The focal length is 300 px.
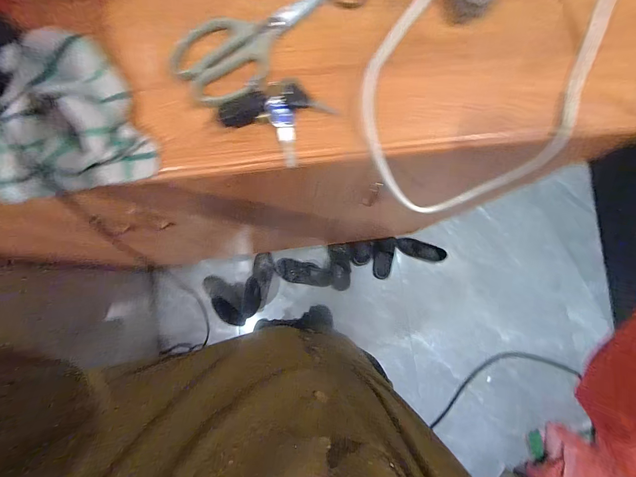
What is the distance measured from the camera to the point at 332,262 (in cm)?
149.4

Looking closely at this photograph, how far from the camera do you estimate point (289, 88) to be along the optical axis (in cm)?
32.9

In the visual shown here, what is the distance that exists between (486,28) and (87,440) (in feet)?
2.353

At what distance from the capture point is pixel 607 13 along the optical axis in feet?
1.128

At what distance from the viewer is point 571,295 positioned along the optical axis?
1584mm

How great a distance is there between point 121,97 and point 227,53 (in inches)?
4.79

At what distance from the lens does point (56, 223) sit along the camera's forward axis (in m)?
0.347

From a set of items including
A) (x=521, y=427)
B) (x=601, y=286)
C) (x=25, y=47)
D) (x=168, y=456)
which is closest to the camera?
(x=25, y=47)

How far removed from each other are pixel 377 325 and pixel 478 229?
71.3 centimetres

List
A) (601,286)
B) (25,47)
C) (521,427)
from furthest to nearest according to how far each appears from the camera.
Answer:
(601,286)
(521,427)
(25,47)

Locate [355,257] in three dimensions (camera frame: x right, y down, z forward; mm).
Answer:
(186, 92, 1491)

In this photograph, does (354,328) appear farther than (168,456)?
Yes

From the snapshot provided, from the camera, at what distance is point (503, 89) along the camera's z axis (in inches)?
13.87

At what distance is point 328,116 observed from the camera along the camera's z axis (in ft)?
1.112

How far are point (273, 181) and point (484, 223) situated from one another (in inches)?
42.83

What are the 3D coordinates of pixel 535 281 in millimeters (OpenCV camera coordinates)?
(1144, 226, 1577)

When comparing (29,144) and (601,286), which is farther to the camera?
(601,286)

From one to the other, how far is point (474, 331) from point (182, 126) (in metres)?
1.644

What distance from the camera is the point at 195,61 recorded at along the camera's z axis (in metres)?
0.322

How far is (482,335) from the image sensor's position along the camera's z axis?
1.531 meters

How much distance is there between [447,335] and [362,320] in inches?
16.98

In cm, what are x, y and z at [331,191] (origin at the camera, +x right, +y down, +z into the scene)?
(6.4, -22.2, 143.1)

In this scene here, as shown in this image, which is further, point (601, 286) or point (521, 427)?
point (601, 286)
